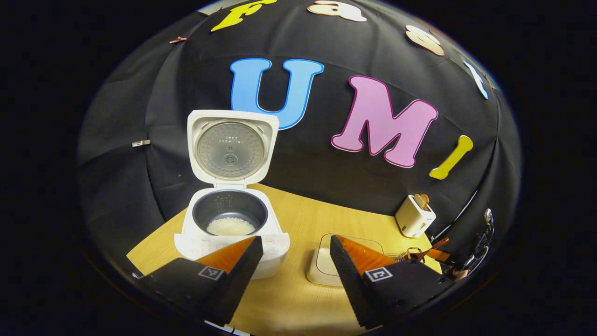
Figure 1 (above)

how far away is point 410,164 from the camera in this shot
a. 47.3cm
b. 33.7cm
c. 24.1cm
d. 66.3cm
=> a. 47.3cm
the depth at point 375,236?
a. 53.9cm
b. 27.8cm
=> a. 53.9cm
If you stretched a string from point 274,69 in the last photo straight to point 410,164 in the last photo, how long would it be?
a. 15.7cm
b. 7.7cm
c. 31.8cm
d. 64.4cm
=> d. 64.4cm
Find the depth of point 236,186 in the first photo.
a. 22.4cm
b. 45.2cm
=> b. 45.2cm
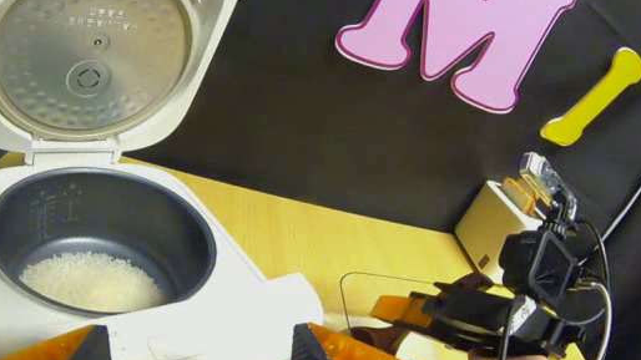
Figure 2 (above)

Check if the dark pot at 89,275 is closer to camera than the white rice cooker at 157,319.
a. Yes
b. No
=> b. No
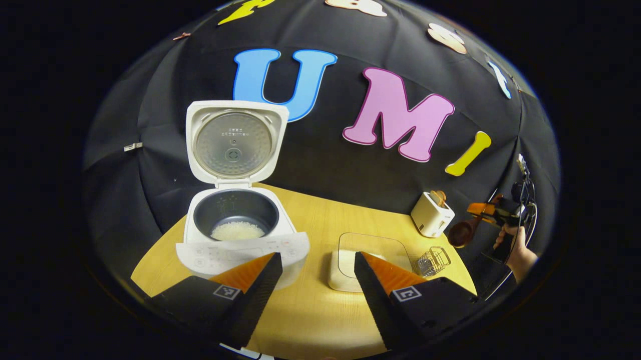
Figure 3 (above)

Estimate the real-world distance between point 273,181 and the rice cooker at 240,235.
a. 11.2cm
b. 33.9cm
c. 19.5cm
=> b. 33.9cm
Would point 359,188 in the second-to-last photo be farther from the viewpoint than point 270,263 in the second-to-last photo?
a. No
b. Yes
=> b. Yes
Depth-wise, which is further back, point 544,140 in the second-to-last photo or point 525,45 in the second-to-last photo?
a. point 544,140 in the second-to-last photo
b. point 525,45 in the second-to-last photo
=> a. point 544,140 in the second-to-last photo
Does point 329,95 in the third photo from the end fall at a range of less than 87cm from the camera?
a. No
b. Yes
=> b. Yes
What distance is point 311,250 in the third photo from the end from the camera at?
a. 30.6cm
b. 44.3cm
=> b. 44.3cm
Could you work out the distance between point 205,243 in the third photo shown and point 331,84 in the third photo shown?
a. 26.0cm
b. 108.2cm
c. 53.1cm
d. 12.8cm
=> c. 53.1cm
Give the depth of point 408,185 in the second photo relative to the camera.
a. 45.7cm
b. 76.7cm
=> b. 76.7cm
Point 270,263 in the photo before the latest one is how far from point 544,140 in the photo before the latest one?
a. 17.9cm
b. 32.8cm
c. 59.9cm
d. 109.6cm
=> c. 59.9cm
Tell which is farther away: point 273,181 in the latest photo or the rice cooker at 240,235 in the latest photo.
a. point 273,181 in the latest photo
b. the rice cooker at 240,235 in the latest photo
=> a. point 273,181 in the latest photo
